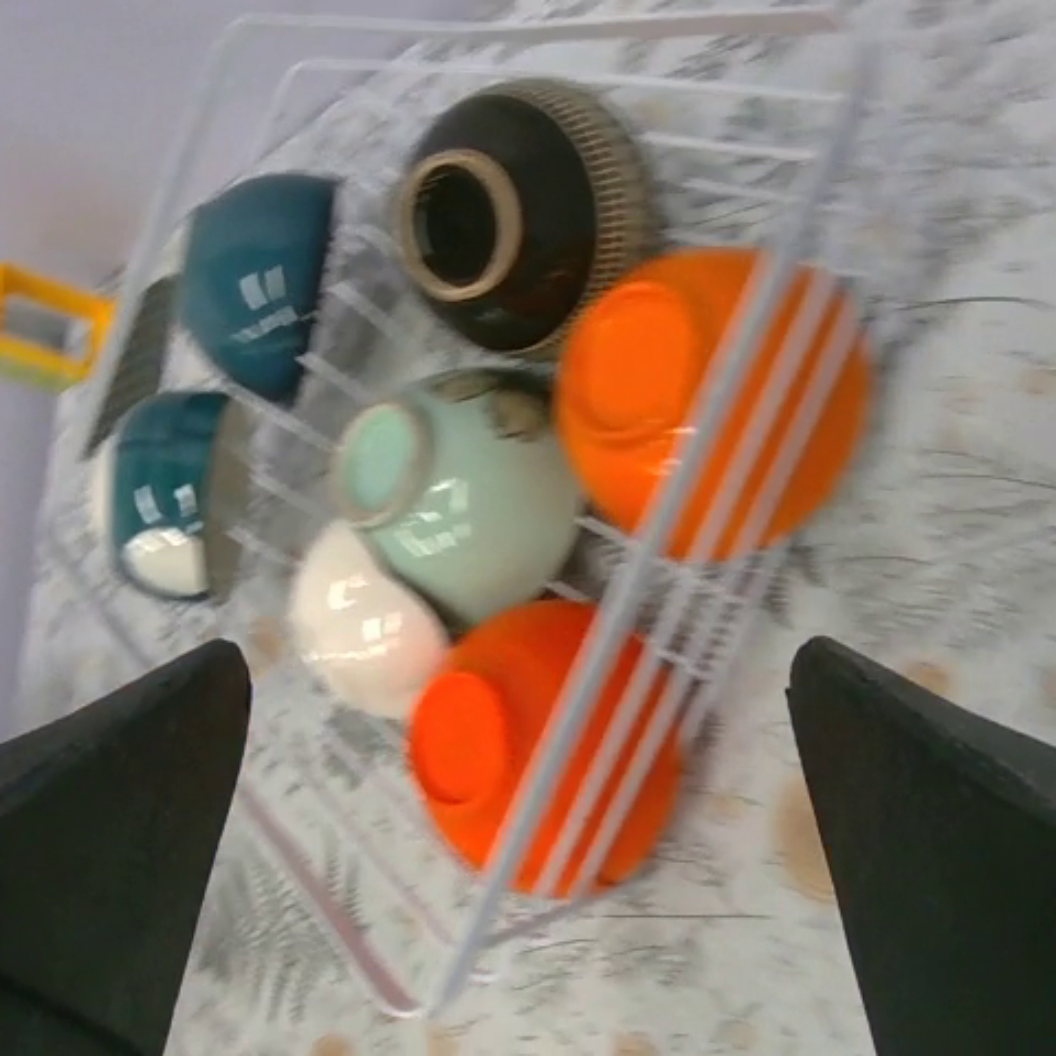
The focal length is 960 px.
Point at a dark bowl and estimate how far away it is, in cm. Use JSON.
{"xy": [524, 221], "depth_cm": 33.7}
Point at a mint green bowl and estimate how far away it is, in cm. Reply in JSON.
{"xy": [458, 496], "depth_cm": 36.1}
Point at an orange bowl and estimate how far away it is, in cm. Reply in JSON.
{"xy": [641, 353], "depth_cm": 31.0}
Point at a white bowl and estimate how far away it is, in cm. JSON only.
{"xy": [368, 628], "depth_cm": 37.7}
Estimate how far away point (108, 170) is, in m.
0.711
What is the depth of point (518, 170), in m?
0.338
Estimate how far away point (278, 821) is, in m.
0.528
